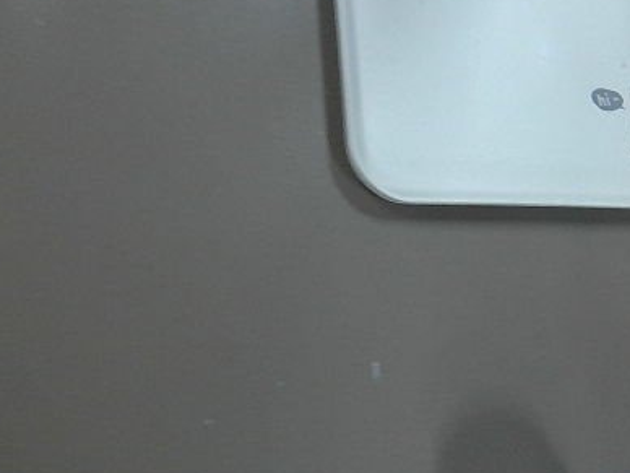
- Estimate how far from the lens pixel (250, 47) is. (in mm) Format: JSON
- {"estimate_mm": 406}
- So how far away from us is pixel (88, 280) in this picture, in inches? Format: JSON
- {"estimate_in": 13.6}
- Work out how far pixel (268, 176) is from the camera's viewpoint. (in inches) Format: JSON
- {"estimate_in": 15.4}
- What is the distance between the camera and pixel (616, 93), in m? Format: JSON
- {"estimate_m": 0.505}
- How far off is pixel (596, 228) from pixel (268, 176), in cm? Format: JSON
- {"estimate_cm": 21.9}
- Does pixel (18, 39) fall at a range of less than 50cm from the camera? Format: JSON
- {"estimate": true}
